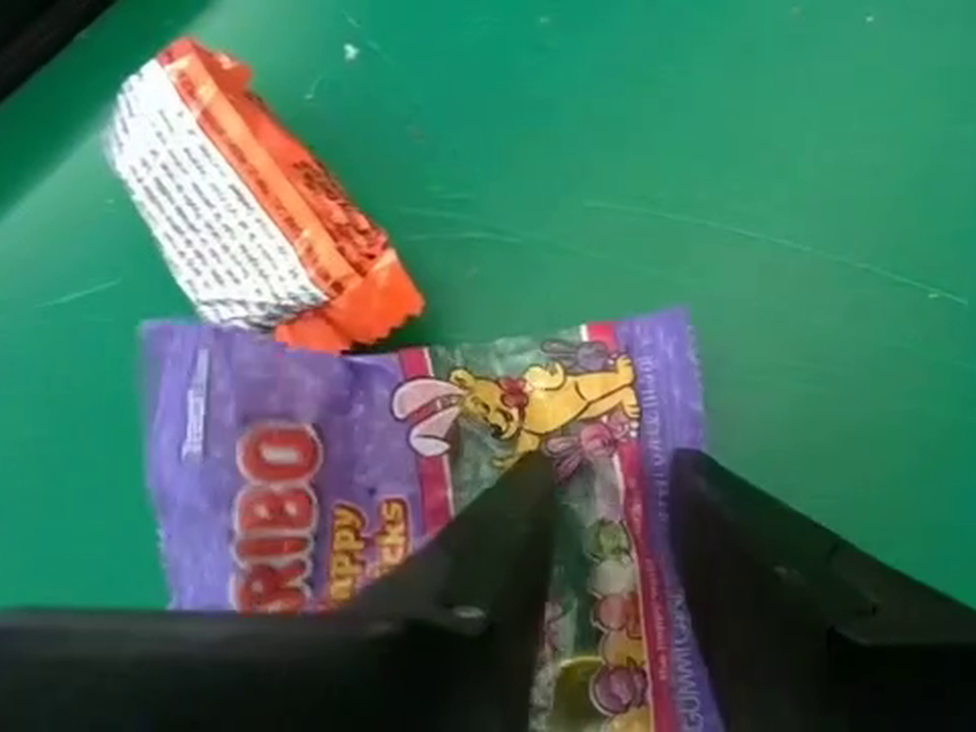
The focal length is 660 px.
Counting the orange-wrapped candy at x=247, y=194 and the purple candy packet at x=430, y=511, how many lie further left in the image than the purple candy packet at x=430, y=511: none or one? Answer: one
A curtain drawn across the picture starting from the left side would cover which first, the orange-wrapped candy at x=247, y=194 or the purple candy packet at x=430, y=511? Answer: the orange-wrapped candy
